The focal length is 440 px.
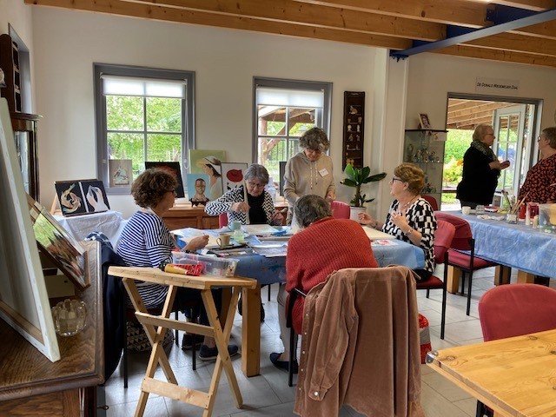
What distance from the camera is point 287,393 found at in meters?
2.44

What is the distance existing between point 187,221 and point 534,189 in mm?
3484

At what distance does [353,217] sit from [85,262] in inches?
168

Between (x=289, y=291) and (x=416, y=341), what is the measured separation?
638 mm

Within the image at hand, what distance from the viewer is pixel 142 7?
14.6ft

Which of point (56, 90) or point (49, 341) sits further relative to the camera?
point (56, 90)

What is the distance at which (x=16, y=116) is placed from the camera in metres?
2.38

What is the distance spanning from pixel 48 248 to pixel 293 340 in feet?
4.80

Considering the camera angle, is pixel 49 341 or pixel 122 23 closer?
pixel 49 341

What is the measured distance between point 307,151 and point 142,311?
7.09 ft

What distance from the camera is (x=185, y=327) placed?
2.07m

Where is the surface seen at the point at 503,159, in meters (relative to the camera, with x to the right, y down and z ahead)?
(4.02, -0.87, 7.81)

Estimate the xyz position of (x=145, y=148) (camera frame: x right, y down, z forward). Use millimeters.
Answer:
(-1569, -705, 5191)

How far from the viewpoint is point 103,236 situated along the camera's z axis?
273 centimetres

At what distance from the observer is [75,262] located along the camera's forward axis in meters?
1.51

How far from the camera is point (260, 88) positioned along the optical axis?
217 inches

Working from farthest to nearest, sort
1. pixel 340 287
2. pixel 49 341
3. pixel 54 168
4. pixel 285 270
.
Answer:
pixel 54 168 → pixel 285 270 → pixel 340 287 → pixel 49 341

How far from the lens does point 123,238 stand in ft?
8.18

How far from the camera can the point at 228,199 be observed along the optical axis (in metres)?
3.50

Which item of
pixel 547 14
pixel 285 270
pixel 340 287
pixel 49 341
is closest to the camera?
pixel 49 341

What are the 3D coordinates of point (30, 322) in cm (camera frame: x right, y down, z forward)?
(-54, 25, 96)

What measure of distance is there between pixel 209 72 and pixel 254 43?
66 cm

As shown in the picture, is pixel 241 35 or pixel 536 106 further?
pixel 536 106
